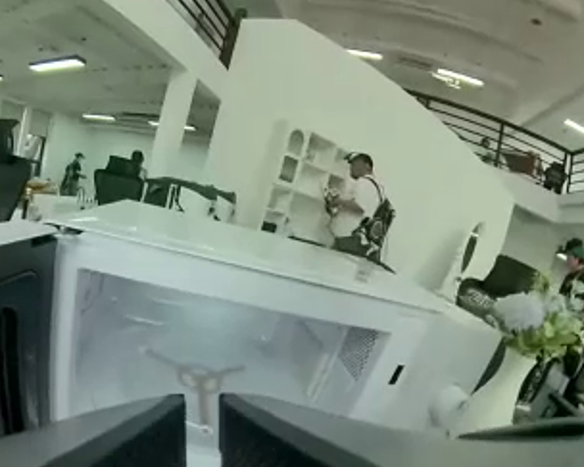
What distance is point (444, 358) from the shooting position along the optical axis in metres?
0.27

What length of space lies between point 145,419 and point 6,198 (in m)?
1.09

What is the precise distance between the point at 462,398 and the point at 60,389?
1.242ft

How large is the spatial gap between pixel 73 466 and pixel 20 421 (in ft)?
0.60

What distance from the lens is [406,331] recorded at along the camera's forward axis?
27.5 centimetres

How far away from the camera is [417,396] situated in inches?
10.89

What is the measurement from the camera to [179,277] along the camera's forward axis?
0.19 m

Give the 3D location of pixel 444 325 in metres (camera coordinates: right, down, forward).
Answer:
(0.152, 0.085, 0.275)

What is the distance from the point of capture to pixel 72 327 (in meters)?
0.17

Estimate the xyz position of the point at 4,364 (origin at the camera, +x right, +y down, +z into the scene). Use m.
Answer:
(-0.183, 0.086, 0.118)

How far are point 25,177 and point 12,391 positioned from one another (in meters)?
0.95

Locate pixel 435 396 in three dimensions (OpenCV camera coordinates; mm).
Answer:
(151, 157, 267)

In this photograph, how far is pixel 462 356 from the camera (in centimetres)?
26.6

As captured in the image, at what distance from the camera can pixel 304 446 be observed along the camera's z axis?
70 millimetres

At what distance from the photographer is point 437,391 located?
266 millimetres

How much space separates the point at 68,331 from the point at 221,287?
0.13 metres

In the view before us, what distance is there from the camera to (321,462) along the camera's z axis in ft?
0.21
